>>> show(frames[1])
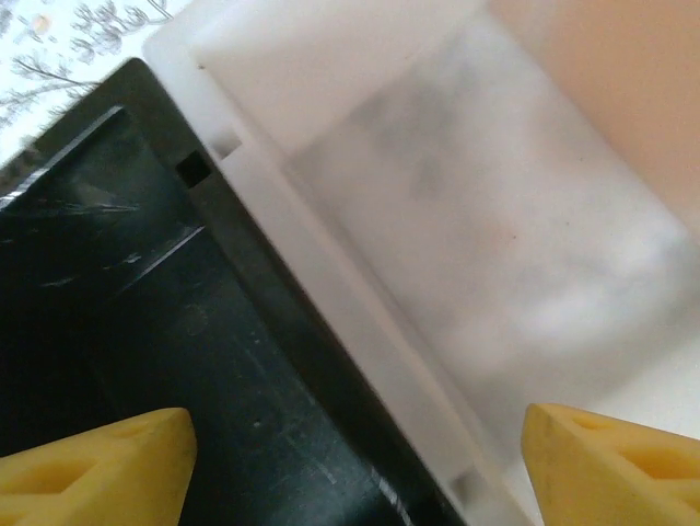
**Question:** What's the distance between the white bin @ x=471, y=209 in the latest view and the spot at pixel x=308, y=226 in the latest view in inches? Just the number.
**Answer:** 3.6

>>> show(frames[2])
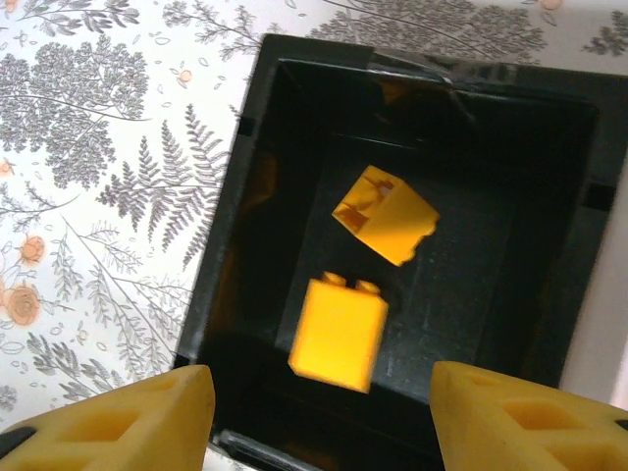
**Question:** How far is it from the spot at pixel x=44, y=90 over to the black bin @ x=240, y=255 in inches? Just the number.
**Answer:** 9.3

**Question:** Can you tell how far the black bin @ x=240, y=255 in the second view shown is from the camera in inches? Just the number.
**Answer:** 5.8

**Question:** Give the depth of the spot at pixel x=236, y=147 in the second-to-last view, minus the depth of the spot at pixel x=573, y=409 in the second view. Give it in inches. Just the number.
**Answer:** 1.2

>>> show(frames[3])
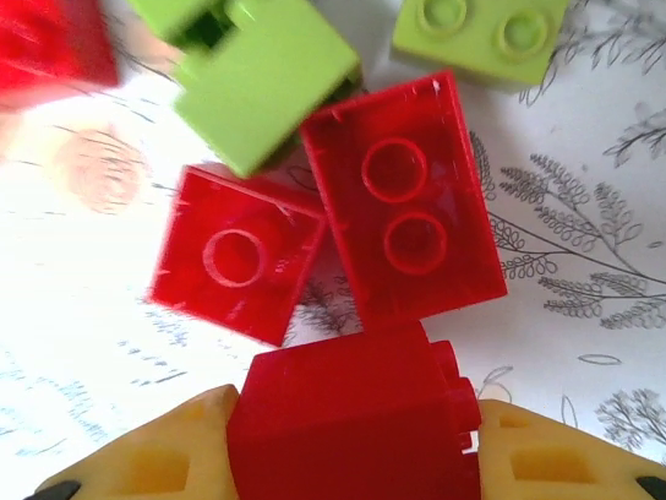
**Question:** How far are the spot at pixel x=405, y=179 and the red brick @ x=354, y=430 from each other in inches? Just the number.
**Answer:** 2.0

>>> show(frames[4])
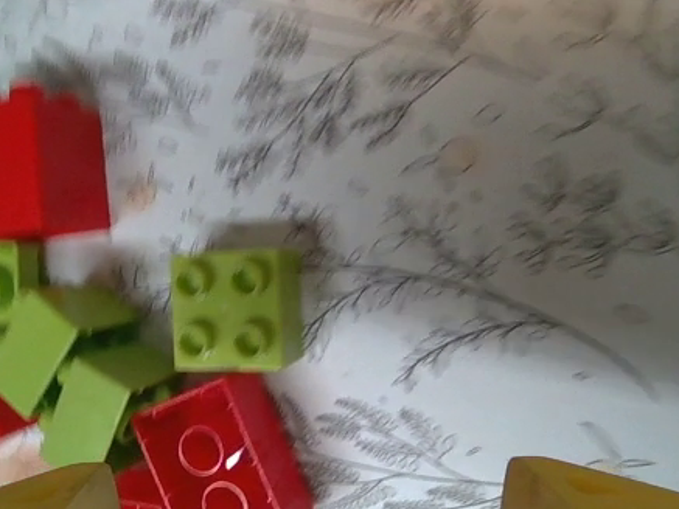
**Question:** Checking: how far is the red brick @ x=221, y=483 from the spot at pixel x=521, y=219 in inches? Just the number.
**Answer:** 4.1

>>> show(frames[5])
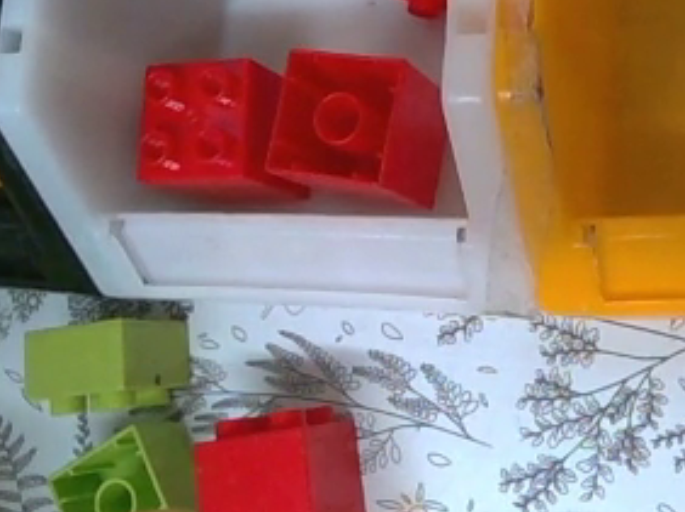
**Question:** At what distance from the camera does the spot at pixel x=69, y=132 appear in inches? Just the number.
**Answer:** 9.5

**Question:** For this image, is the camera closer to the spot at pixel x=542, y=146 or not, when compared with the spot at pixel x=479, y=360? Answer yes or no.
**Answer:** yes

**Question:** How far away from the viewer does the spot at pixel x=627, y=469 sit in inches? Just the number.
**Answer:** 9.3

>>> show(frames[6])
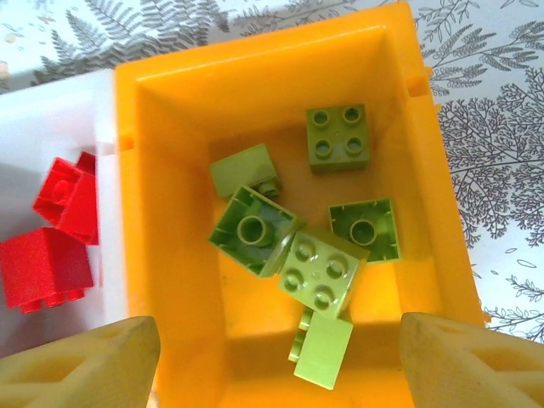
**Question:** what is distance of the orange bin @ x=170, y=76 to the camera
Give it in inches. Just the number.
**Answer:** 5.2

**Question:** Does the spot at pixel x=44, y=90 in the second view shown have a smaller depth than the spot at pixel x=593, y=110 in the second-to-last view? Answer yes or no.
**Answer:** no

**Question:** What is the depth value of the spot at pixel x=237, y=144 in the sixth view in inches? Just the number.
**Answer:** 7.9

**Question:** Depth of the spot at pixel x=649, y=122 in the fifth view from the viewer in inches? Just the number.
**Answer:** 9.4

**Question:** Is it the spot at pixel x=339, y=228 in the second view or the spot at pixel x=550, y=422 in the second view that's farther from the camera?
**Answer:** spot at pixel x=339, y=228 in the second view

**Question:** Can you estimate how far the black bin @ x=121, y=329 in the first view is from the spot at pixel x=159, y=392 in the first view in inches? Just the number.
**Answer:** 1.2

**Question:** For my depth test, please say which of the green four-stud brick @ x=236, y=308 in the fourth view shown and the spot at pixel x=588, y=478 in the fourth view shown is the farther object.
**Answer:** green four-stud brick @ x=236, y=308 in the fourth view shown

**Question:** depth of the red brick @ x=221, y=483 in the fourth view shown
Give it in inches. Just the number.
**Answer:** 6.3

